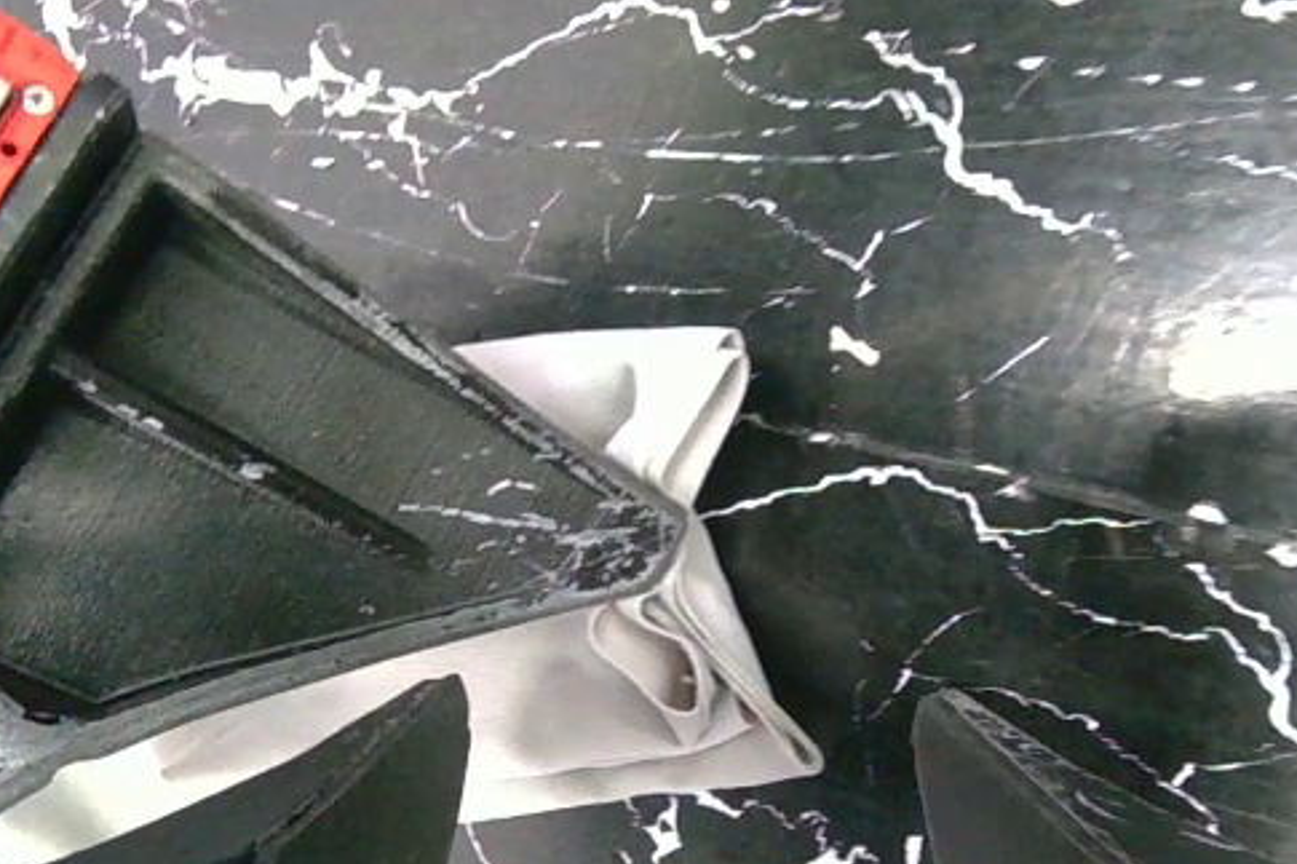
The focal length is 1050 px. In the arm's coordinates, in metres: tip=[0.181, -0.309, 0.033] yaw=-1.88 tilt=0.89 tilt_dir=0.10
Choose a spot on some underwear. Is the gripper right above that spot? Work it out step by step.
Underwear: at (592, 707)
Where the gripper would land: (733, 700)
Offset right in the image: about -0.026 m
Offset up in the image: about -0.003 m
Image right, in the arm's axes = (cos(yaw), sin(yaw)) = (cos(-1.88), sin(-1.88)) = (-0.304, -0.953)
Image up, in the arm's axes = (-sin(yaw), cos(yaw)) = (0.953, -0.304)
Move = offset right * image right + offset up * image up = -0.026 * (-0.304, -0.953) + (-0.003) * (0.953, -0.304) = (0.005, 0.026) m
Target = tip + move = (0.181, -0.309) + (0.005, 0.026) = (0.186, -0.283) m
Distance to move = sqrt(0.005^2 + 0.026^2) = 0.026 m
Lined up (within 0.02 m)? 0.026 >= 0.02, so no
